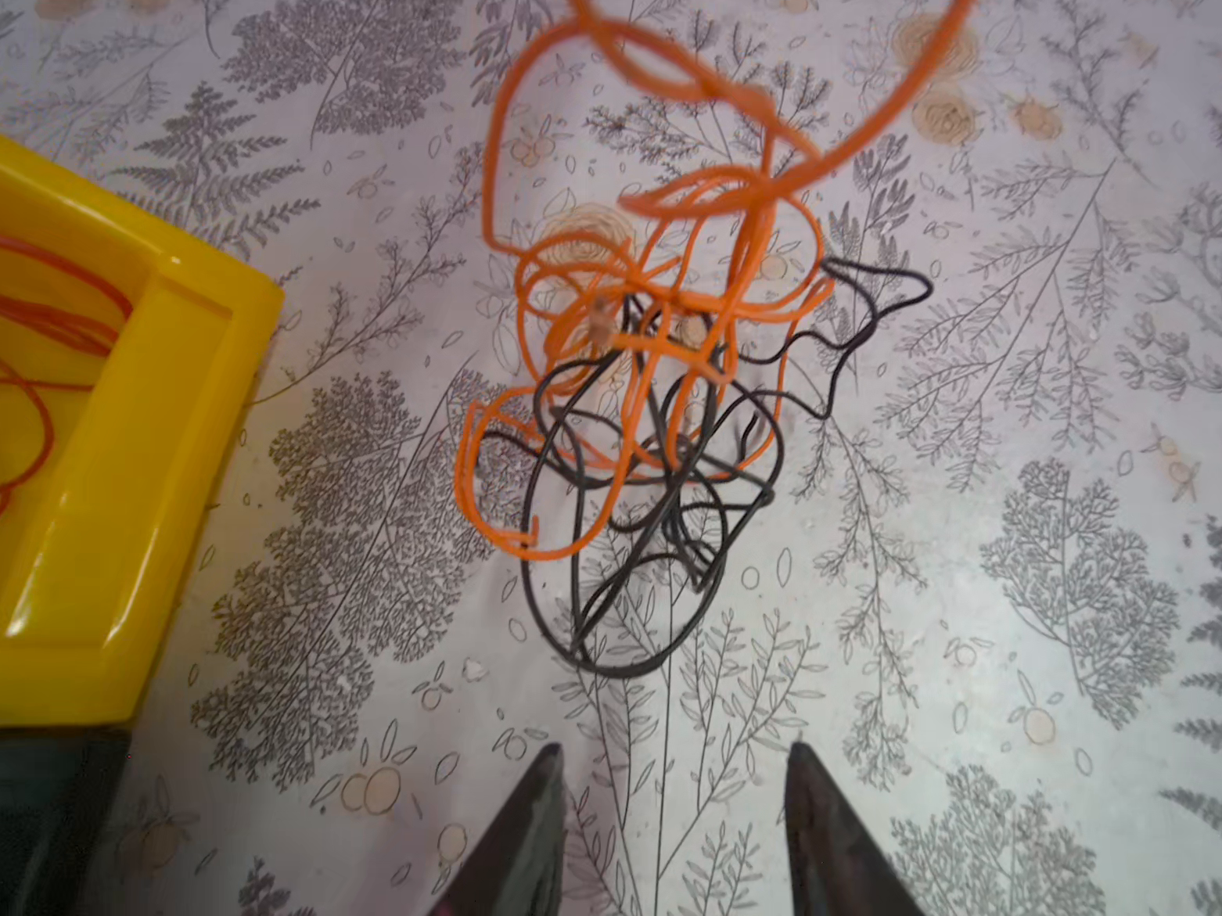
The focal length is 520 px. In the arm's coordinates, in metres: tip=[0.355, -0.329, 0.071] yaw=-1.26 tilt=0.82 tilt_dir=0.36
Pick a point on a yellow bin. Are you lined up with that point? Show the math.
Yellow bin: at (67, 578)
Spot straight below the gripper: (685, 736)
Offset right in the picture ≈ -0.143 m
Offset up in the picture ≈ 0.036 m
Picture right, in the arm's axes = (cos(yaw), sin(yaw)) = (cos(-1.26), sin(-1.26)) = (0.306, -0.952)
Picture up, in the arm's axes = (-sin(yaw), cos(yaw)) = (0.952, 0.306)
Move = offset right · picture right + offset up · picture up = -0.143 · (0.306, -0.952) + 0.036 · (0.952, 0.306) = (-0.009, 0.147) m
New position = tip + move = (0.355, -0.329) + (-0.009, 0.147) = (0.346, -0.182) m
Length of the move = √((-0.009)² + 0.147²) = 0.147 m
Lined up (within 0.02 m)? 0.147 ≥ 0.02, so no
